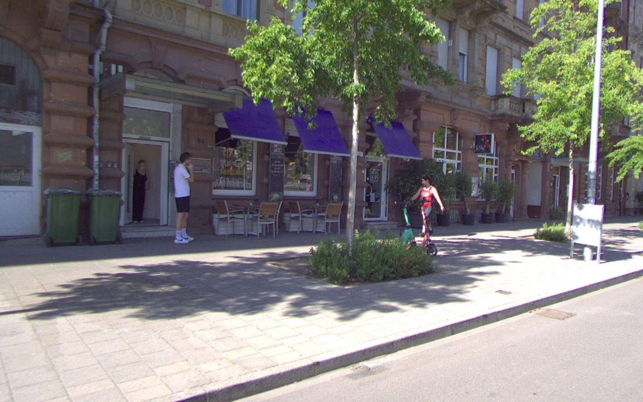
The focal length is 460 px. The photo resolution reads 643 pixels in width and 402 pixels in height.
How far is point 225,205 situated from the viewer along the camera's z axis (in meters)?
12.0

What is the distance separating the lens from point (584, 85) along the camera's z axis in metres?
13.1

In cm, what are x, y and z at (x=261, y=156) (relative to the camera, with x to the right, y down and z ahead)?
(-164, -118, 1259)

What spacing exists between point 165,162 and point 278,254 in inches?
177

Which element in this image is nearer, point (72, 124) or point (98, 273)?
point (98, 273)

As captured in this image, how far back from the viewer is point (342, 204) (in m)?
12.8

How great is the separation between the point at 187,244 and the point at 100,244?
1.60 m

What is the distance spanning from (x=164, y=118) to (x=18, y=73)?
326 centimetres

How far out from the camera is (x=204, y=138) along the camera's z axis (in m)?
11.4

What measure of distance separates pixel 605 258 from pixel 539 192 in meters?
15.3

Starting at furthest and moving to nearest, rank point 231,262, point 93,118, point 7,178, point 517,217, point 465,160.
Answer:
point 517,217 > point 465,160 > point 93,118 > point 7,178 > point 231,262

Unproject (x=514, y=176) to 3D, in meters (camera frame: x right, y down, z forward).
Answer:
(9.57, -1.18, 22.49)

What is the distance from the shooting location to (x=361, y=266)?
7222 millimetres

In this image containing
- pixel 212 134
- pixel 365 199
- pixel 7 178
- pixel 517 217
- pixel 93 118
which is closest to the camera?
pixel 7 178

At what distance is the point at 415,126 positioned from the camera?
1657 centimetres

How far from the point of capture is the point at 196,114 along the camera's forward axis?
36.9 feet

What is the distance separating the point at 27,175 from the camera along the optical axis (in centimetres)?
912

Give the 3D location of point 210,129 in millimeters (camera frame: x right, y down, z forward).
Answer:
(-2763, -1706, 11475)

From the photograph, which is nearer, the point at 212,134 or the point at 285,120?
the point at 212,134

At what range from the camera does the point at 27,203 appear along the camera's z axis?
30.0 feet

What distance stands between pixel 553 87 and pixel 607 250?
15.7ft

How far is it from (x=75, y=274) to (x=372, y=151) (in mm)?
12698

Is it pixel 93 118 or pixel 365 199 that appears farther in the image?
pixel 365 199
